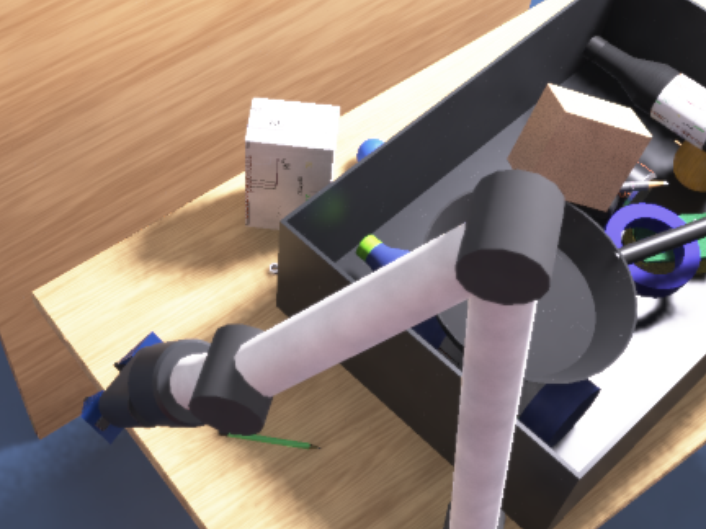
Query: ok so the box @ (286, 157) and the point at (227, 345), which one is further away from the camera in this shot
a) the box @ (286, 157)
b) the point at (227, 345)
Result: a
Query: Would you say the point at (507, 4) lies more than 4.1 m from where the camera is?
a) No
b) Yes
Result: a
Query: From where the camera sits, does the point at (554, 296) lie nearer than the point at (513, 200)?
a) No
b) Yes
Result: a
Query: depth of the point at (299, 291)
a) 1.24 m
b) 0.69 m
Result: a
